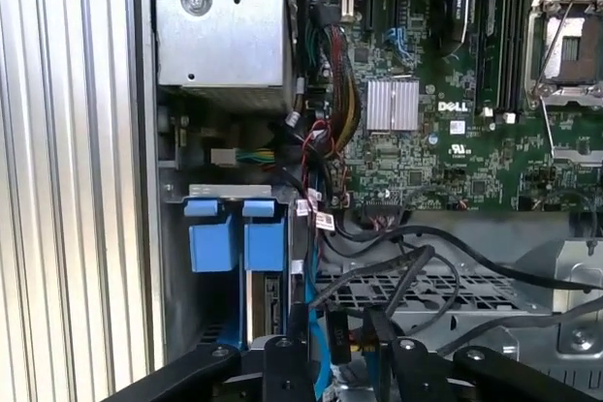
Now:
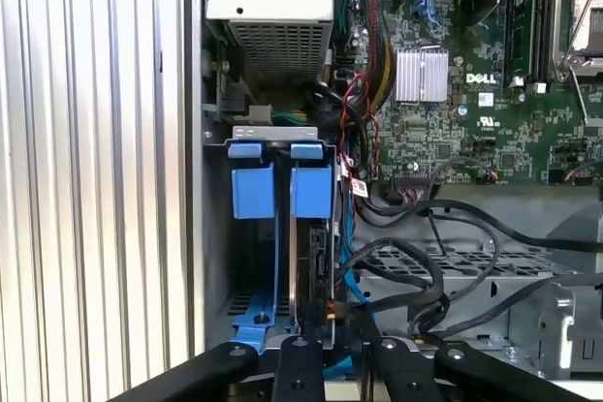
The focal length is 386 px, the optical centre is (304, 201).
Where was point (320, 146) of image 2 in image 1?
[272, 204]
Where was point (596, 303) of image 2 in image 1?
[553, 338]
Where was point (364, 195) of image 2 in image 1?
[331, 227]
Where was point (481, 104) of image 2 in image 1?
[452, 131]
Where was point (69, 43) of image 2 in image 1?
[44, 71]
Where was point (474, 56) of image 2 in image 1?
[446, 84]
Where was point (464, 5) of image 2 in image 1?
[434, 37]
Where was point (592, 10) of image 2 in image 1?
[565, 38]
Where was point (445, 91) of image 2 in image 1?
[416, 120]
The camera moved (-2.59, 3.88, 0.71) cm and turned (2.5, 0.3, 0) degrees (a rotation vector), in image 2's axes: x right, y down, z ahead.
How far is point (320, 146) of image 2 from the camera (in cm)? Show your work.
In image 1: (272, 204)
Lens distortion: small
Without the rotation = (272, 204) rotated by (-2.5, -0.3, 0) degrees = (270, 221)
Parallax in y = 221 − 146 = 75 px
Pixels from centre = 221 − 201 = 20 px
Depth = (focal length × move down − pixels from centre × move ahead) / parallax = (386 × 3.88 − 20 × 0.71) / 75 = (1497.68 − 14.2) / 75 = 1483.48 / 75 = 19.8 cm
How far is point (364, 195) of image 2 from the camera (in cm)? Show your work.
In image 1: (331, 227)
Lens distortion: small
Without the rotation = (331, 227) rotated by (-2.5, -0.3, 0) degrees = (329, 244)
Parallax in y = 244 − 195 = 49 px
Pixels from centre = 244 − 201 = 43 px
Depth = (focal length × move down − pixels from centre × move ahead) / parallax = (386 × 3.88 − 43 × 0.71) / 49 = (1497.68 − 30.53) / 49 = 1467.15 / 49 = 29.9 cm
